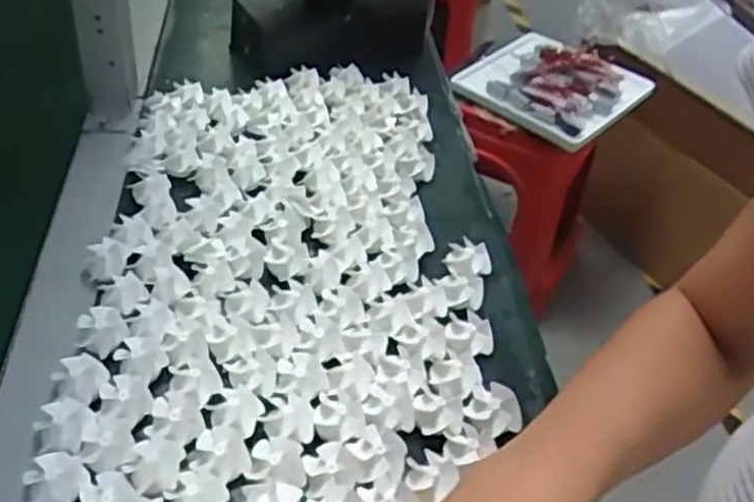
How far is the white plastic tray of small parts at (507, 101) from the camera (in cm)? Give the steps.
Edge pixels: (451, 78), (654, 86)
Real size ≈ 36.2 cm
Size in the image = sqrt((654 - 451)^2 + (86 - 78)^2) = 203 px
Focal length ≈ 750 px
Distance = focal length * real size / size in the image = 750 * 36.2 / 203 = 133.7 cm
